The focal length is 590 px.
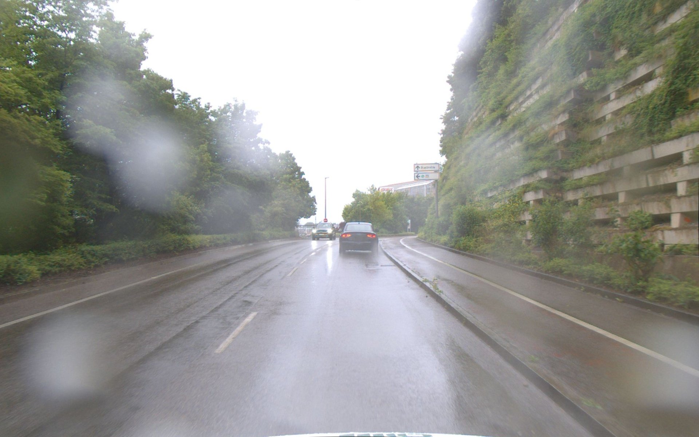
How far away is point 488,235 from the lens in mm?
21059

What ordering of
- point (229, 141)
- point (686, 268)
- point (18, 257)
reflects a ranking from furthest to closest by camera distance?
point (229, 141) → point (18, 257) → point (686, 268)

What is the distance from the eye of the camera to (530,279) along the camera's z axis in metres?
13.1

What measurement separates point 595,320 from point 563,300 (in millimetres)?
1843

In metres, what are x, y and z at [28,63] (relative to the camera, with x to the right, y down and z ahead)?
(-9.62, -4.23, 17.28)

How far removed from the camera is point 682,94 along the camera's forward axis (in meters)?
12.6

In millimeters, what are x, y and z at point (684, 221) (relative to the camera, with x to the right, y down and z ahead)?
(6374, 130, 11383)

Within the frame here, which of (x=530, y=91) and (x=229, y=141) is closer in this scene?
(x=530, y=91)

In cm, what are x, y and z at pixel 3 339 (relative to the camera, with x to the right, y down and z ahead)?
(-439, 148, 733)

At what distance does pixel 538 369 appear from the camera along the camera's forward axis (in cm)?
572

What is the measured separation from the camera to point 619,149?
1429cm

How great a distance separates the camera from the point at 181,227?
1084 inches

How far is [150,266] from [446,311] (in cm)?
1064

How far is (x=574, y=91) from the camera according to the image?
17.5m

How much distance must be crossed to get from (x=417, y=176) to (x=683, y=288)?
85.3 ft

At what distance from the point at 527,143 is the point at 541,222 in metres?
7.26

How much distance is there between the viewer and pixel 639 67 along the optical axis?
15085 mm

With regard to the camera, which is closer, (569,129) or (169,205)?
(569,129)

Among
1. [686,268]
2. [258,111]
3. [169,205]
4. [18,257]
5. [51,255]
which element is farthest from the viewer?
[258,111]

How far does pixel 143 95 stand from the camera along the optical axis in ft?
63.0

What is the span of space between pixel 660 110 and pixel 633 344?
825 cm

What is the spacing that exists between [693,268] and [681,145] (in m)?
3.32

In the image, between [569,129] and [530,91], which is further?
[530,91]
